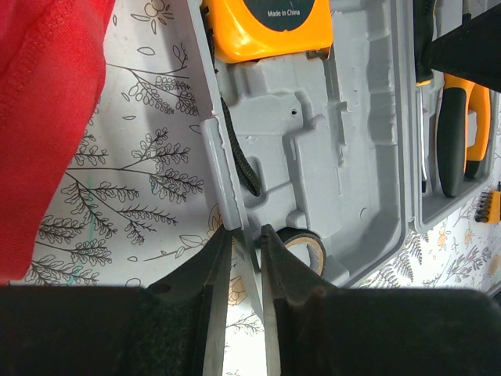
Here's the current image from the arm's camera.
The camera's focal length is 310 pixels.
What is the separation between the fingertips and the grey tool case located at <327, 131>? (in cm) 6.6
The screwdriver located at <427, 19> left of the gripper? No
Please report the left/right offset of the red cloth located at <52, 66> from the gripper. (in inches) 2.0 to the left
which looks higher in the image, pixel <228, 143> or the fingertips Pixel <228, 143>
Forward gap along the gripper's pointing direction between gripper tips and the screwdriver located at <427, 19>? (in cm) 11.0
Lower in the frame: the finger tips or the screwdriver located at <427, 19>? The finger tips
